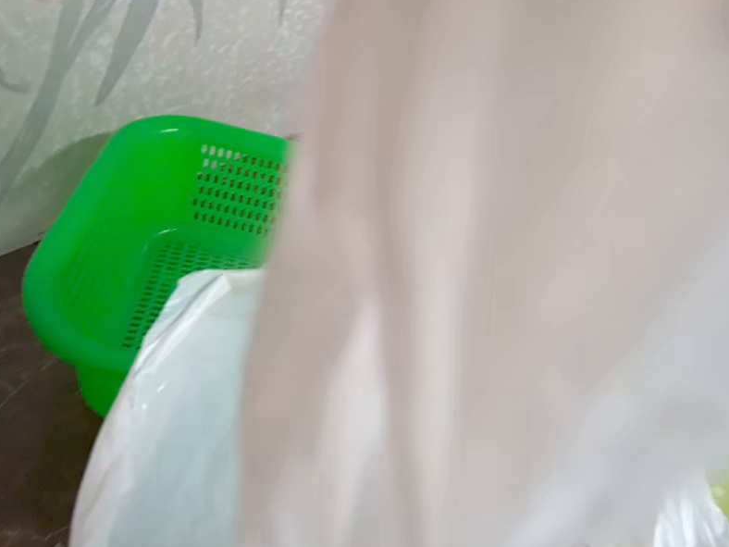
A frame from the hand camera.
Is it the case that the point at column 293, row 3 is closer to the camera than the green basket seen at column 163, row 231? (Y/N)
N
Is it the case that the point at column 253, row 206 is closer to the camera than the point at column 130, row 313? (Y/N)
N
Is it the case that the point at column 107, row 5 is closer to the camera than the point at column 0, row 22? (Y/N)
N
Is it the case that the point at column 118, row 242 is closer to the camera than the point at column 84, row 163? (Y/N)
Y
dist the green basket seen at column 163, row 231 to the point at column 84, row 163? Roughly is fine.
approximately 9 centimeters
